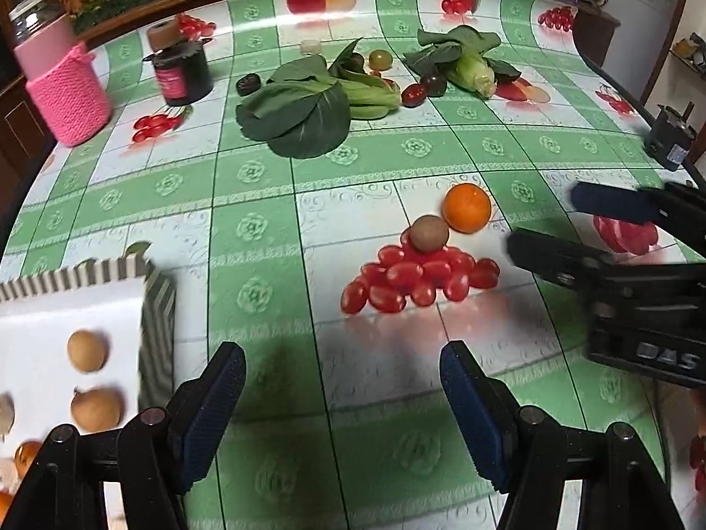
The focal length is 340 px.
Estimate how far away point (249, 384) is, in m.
0.159
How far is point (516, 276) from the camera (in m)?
0.189
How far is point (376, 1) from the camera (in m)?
0.366
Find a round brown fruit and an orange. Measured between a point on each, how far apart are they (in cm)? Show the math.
Round brown fruit: pixel (428, 232), depth ≈ 18.8 cm
Orange: pixel (465, 207), depth ≈ 19.1 cm
Gap in the image plane ≈ 2.8 cm
Depth gap = 19.1 - 18.8 = 0.3 cm
Distance = sqrt(gap in the image plane^2 + depth gap^2) = sqrt(2.8^2 + 0.3^2) = 2.8 cm
